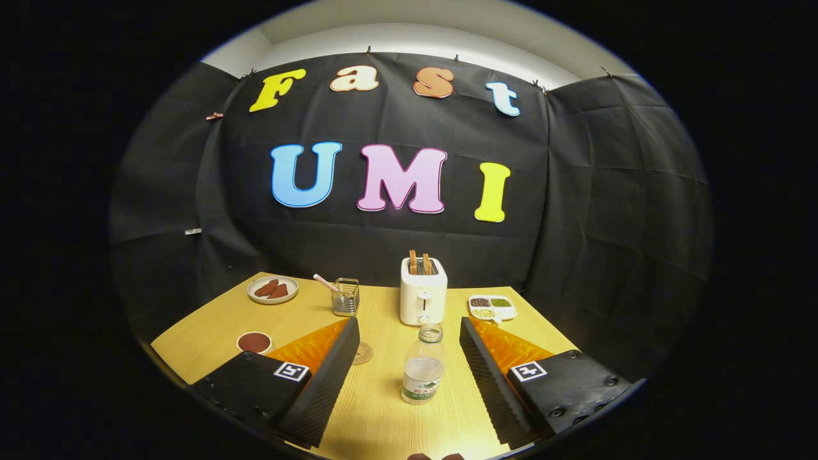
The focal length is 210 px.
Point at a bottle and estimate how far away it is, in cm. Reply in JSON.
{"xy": [424, 366], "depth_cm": 23.0}
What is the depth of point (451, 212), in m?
0.848
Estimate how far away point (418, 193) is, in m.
0.811
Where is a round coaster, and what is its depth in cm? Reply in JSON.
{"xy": [365, 350], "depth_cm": 42.0}
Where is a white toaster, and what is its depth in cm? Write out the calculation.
Position in the image: (422, 286)
Edge pixels: (400, 290), (445, 292)
Size in pixels = √((445 − 400)² + (292 − 290)²) = 45 px
Physical size ≈ 11.7 cm
Depth = focal length × physical size ÷ size in pixels = 210 × 11.7 ÷ 45 = 54.6 cm
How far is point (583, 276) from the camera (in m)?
0.717
